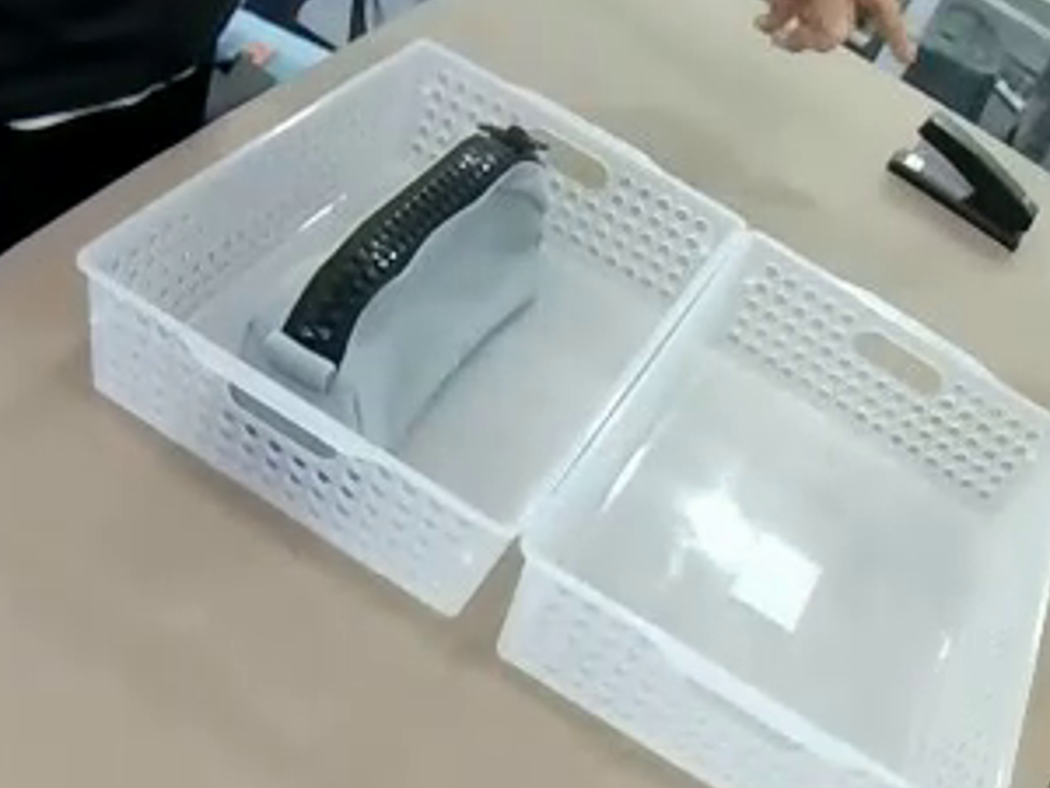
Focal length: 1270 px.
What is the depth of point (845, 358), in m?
0.676
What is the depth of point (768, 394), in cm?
69.8
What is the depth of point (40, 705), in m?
0.433
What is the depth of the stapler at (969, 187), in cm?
99.2
